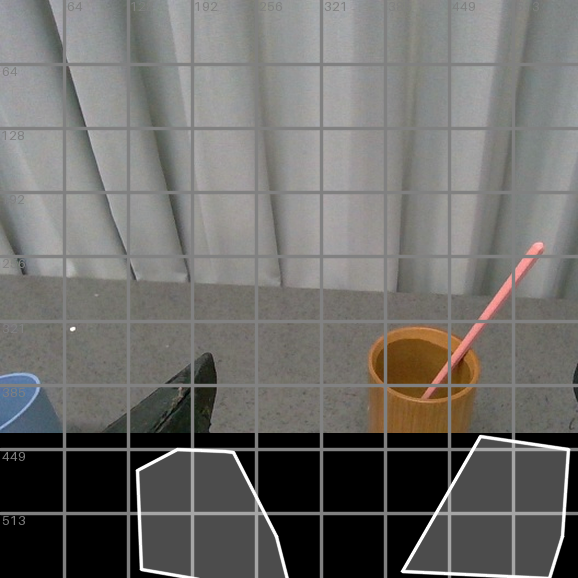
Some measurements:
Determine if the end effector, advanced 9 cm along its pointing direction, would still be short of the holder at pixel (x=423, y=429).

yes

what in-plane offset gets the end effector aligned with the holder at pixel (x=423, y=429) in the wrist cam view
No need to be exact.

Jog 4 cm right and 18 cm down.

